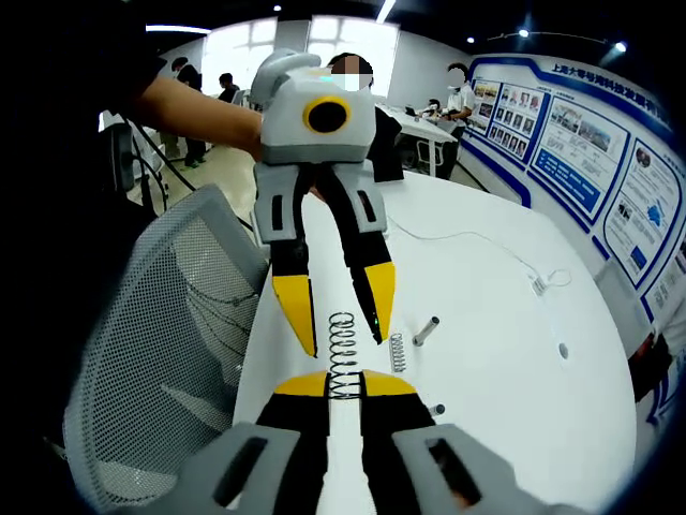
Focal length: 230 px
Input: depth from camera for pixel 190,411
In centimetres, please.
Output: about 18.4 centimetres
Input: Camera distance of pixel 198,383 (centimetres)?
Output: about 21.8 centimetres
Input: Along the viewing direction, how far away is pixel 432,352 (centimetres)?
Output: about 28.4 centimetres
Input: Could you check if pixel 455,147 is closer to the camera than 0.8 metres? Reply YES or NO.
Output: NO
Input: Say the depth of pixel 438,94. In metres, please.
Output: about 3.162 metres
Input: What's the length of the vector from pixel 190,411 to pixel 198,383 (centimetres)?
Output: about 4.3 centimetres
